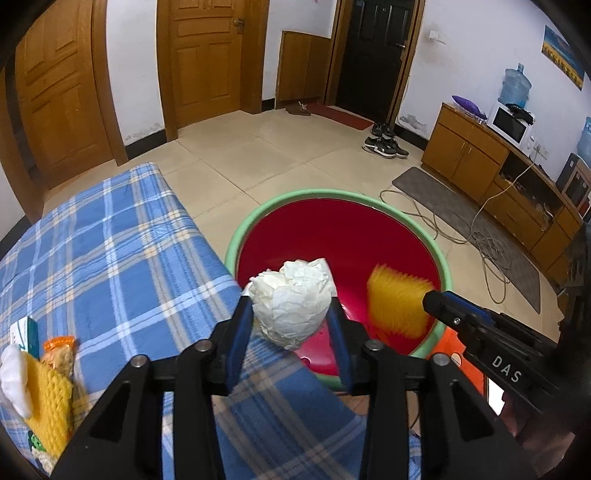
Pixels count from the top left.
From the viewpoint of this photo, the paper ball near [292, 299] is 101 millimeters away.
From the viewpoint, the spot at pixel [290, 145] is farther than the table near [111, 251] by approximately 1331 millimeters.
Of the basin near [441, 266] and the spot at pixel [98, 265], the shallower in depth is the spot at pixel [98, 265].
